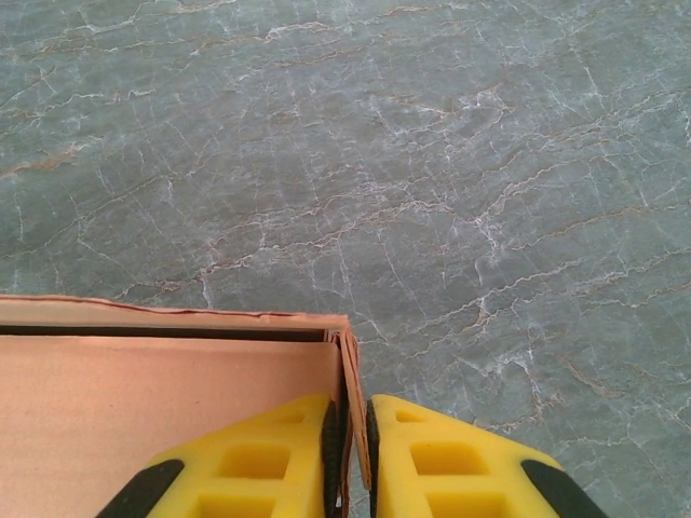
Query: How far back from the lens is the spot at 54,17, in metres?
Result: 0.280 m
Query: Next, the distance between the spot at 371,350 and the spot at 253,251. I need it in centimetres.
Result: 7.8 cm
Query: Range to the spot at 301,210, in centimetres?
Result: 22.7 cm
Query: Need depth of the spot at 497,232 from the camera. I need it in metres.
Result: 0.223 m
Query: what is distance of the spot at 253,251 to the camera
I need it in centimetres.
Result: 21.8 cm
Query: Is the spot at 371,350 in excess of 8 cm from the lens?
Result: Yes
